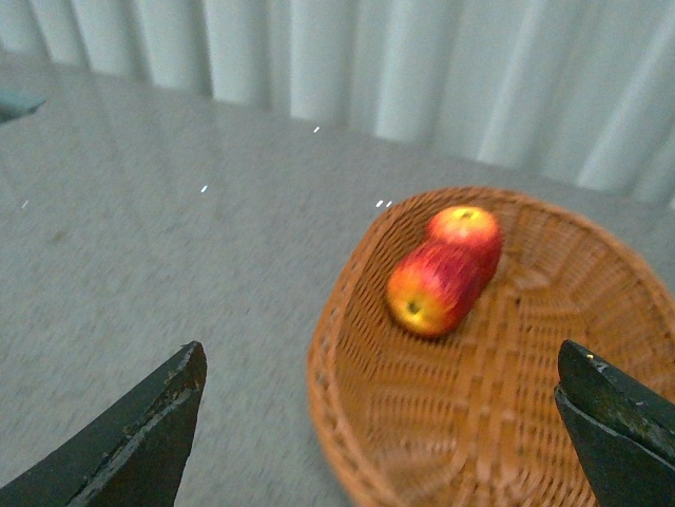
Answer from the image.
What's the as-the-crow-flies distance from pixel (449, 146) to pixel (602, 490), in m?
0.610 metres
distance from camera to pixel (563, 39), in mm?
507 millimetres
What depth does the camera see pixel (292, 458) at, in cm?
27.2 centimetres
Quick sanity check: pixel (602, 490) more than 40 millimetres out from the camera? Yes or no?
yes
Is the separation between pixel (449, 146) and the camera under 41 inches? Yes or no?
yes
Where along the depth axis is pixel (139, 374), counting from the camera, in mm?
314 millimetres
